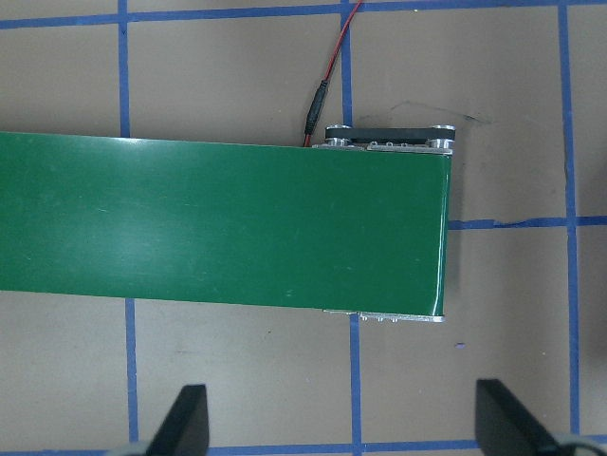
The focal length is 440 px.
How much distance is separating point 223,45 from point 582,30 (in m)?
0.391

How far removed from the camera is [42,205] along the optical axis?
1.355ft

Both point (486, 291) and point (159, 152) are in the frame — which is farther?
point (486, 291)

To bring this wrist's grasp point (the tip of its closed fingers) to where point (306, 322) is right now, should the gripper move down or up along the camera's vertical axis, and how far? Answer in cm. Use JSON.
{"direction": "down", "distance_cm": 4.6}

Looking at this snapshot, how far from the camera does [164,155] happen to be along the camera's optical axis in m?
0.412

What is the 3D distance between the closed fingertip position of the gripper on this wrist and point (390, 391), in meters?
0.351

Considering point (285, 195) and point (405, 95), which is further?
point (405, 95)

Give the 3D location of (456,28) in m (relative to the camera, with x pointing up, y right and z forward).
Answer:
(0.212, 0.160, 0.474)

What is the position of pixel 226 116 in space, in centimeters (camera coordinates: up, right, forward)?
(11.8, -9.0, 47.7)

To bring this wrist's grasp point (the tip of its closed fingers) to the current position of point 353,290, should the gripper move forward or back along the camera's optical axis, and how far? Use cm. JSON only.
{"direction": "forward", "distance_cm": 24.8}

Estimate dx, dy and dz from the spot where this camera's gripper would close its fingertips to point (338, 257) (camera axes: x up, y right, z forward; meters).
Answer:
(0.030, 0.016, 0.249)

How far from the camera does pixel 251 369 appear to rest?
48.0 cm

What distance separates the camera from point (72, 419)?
482 millimetres

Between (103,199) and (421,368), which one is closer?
(103,199)

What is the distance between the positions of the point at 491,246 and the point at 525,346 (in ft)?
0.378

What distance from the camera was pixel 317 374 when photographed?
47.9cm

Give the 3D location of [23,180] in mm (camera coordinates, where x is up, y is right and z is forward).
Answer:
(43, -270, 412)

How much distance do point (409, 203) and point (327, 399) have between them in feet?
0.768

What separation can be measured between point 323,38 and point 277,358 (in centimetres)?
35.2

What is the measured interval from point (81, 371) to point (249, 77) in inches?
14.66

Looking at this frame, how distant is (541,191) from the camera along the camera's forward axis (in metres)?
0.476

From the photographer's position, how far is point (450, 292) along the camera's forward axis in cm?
47.8

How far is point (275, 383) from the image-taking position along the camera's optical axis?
1.574 ft

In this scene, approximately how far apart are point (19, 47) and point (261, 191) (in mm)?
326

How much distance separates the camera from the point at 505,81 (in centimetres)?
47.4
